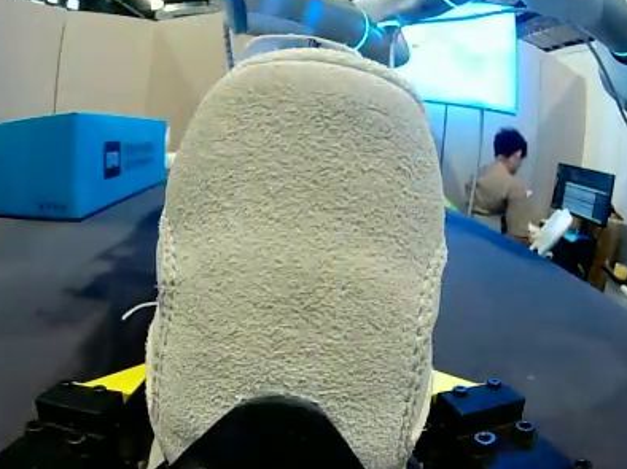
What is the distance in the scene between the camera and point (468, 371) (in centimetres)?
16.5

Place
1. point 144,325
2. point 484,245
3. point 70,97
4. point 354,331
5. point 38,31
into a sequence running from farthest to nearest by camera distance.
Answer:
point 70,97 → point 38,31 → point 484,245 → point 144,325 → point 354,331

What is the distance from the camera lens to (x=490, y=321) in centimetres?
22.3

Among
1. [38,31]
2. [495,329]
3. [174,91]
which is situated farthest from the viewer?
[174,91]

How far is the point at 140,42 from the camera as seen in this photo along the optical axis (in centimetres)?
213.7

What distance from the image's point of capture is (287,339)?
61mm

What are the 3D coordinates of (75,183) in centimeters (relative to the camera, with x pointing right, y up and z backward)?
(-29.5, 6.6, -34.1)

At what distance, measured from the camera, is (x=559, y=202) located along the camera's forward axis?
2100 millimetres

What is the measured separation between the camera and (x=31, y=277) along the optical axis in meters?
0.198

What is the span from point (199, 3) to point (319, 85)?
601.5 cm

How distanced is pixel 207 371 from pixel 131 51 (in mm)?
2887

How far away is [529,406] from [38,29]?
2.729 m

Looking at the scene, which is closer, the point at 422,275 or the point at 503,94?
the point at 422,275

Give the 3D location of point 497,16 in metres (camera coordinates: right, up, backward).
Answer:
(1.059, 1.204, -1.380)

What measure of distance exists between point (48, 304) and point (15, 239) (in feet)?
0.608

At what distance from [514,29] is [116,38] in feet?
8.965

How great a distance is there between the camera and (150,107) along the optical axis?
236.6cm

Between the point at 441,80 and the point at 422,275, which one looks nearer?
the point at 422,275

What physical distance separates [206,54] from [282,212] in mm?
2681

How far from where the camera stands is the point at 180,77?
2.283 m

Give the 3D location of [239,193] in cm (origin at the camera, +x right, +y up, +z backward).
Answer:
(-1.5, 0.8, -6.6)

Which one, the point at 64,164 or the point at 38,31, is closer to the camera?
the point at 64,164

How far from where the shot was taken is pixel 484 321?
22.4 cm
